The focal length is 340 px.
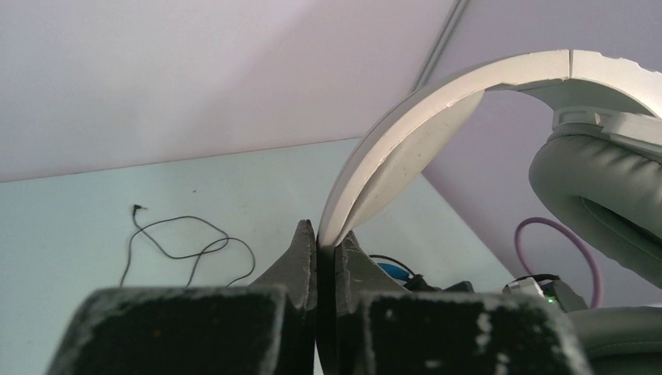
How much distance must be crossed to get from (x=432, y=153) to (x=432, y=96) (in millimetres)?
22

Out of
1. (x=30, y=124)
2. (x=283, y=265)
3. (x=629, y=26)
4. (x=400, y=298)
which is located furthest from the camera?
(x=629, y=26)

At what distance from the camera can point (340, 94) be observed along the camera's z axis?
0.93 metres

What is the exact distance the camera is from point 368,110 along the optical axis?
3.385ft

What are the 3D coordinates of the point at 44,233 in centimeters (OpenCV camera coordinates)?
(-51.5, 8.0, 59.2)

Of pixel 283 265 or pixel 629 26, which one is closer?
pixel 283 265

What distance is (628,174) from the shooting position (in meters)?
0.12

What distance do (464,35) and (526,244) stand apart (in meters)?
0.59

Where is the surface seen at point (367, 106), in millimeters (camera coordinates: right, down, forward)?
(102, -247, 1015)

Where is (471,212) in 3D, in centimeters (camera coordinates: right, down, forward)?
(40.9, 7.3, 99.0)

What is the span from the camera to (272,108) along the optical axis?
0.84 m

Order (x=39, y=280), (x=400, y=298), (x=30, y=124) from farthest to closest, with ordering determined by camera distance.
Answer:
(x=30, y=124) > (x=39, y=280) > (x=400, y=298)

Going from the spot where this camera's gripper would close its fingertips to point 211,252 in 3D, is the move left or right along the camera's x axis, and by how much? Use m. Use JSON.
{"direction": "left", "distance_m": 0.240}

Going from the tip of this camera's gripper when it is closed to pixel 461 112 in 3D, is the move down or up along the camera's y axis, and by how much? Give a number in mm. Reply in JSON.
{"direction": "up", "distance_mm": 43}

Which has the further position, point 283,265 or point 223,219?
point 223,219

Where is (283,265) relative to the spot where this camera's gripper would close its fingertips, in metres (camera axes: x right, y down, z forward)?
(-0.012, 0.004, -0.055)

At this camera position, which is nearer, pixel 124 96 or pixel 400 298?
pixel 400 298

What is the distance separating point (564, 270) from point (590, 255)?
78mm

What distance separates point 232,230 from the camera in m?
0.71

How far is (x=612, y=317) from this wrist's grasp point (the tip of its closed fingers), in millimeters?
144

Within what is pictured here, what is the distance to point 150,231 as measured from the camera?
0.66 metres

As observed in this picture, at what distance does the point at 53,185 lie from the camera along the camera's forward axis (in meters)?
0.66

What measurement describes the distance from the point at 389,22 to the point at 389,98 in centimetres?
25.8

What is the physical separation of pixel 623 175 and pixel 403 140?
0.266 feet

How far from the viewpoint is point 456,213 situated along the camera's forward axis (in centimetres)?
98.0

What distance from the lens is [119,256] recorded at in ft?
1.98

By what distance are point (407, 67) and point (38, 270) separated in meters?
0.96
